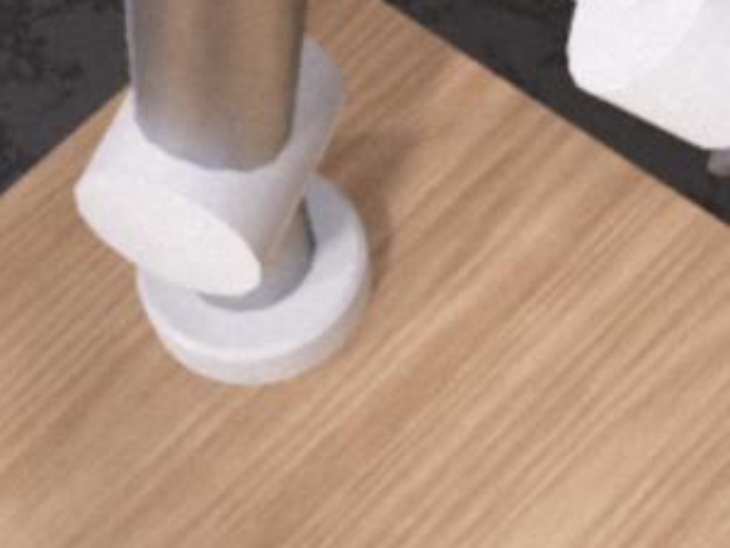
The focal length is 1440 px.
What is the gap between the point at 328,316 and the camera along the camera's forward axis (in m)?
0.710

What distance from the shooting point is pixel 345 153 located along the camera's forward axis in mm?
800

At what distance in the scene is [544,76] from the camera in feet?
6.390

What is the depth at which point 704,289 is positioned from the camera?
735 mm

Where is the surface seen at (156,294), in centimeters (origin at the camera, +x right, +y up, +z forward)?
(-10.6, -1.0, 72.6)

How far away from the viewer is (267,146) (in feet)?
1.975

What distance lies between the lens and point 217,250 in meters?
0.625

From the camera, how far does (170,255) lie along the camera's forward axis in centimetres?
64.8

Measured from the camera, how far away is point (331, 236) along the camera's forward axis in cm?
73.2

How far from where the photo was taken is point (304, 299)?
715 millimetres
